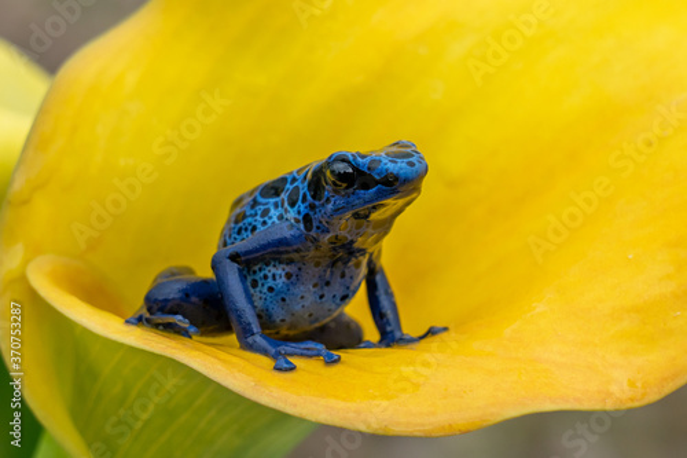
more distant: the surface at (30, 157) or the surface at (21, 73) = the surface at (21, 73)
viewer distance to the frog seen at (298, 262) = 0.13 metres
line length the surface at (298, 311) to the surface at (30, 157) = 0.03 metres
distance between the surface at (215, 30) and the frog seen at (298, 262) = 0.03 metres
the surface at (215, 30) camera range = 0.14 metres
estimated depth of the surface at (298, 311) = 0.13 metres
